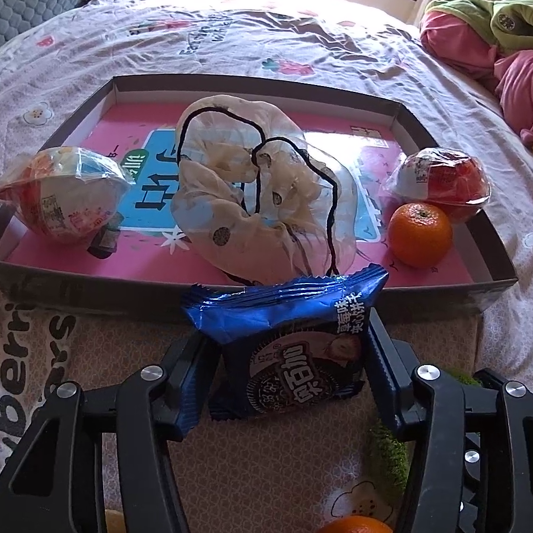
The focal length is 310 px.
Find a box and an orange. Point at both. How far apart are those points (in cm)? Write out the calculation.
Box: at (142, 298), depth ≈ 11.3 cm
Orange: at (421, 234), depth ≈ 15.7 cm
Gap across the image ≈ 13.4 cm
Depth gap = 15.7 − 11.3 = 4.4 cm
Distance = √(gap across the image² + depth gap²) = √(13.4² + 4.4²) = 14.1 cm
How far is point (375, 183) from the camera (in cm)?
22.8
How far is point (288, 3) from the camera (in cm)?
70.5
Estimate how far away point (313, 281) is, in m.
0.10
